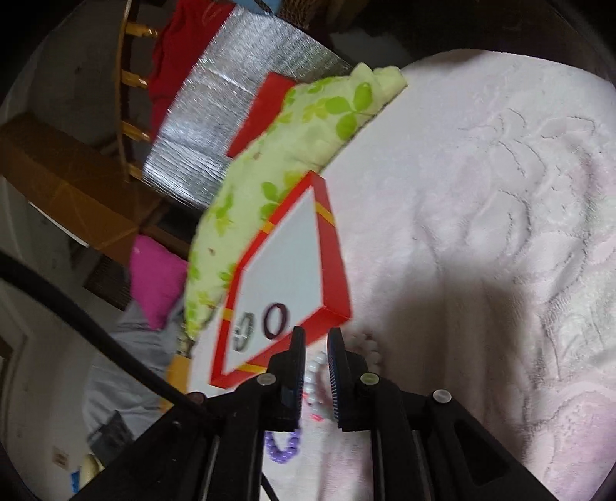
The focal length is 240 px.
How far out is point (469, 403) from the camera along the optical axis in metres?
0.08

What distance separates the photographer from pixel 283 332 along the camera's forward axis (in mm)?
247

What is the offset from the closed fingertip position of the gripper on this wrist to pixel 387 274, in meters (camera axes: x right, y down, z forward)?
(0.057, -0.034, 0.046)

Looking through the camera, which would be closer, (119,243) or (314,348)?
(314,348)

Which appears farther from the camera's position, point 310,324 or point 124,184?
point 124,184

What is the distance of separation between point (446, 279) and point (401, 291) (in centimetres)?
3.7

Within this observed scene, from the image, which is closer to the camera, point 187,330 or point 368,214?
point 368,214

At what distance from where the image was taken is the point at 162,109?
27.54 inches

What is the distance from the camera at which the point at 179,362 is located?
0.66 meters

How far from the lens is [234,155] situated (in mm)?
890

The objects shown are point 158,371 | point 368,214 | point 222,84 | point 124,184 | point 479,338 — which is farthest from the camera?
point 124,184

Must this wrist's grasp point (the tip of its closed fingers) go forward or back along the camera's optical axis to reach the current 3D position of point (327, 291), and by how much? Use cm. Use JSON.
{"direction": "forward", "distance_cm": 5.1}

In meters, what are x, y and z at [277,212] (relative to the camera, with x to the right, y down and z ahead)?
(-0.063, -0.104, 0.411)

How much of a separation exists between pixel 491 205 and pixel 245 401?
0.560 ft

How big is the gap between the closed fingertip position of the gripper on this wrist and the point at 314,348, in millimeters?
76

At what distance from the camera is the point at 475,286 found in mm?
106

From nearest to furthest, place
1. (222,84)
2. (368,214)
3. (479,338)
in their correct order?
(479,338)
(368,214)
(222,84)

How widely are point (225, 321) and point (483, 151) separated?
438 mm

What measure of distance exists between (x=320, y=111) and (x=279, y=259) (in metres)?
0.27

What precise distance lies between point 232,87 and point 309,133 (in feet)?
2.21

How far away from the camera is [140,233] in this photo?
92.1 cm

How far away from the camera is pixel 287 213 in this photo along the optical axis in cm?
40.7

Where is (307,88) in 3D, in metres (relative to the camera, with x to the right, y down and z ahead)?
(-0.013, -0.487, 0.492)

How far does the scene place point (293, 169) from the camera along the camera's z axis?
15.80 inches

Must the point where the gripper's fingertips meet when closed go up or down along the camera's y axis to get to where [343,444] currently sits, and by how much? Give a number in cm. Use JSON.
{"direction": "down", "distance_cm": 7.9}

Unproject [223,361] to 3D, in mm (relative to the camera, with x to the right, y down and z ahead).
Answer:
(-146, 148, 348)

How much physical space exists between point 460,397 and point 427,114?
291 millimetres
